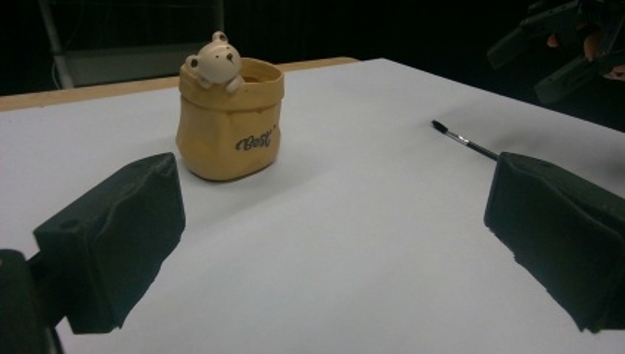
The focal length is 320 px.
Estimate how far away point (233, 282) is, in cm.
17.6
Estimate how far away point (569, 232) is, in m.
0.064
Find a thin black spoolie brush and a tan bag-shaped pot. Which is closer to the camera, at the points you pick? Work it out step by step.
Thin black spoolie brush: pixel (440, 127), depth ≈ 39.4 cm
Tan bag-shaped pot: pixel (229, 127), depth ≈ 22.7 cm
Compare the depths: 22.7 < 39.4
Closer to the camera: tan bag-shaped pot
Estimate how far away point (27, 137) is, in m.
0.274
